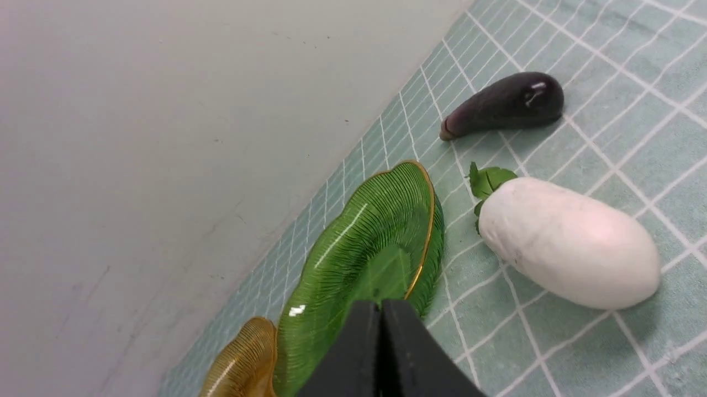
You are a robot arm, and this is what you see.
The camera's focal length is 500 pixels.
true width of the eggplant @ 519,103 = 3.9 cm
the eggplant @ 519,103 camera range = 38.4 cm
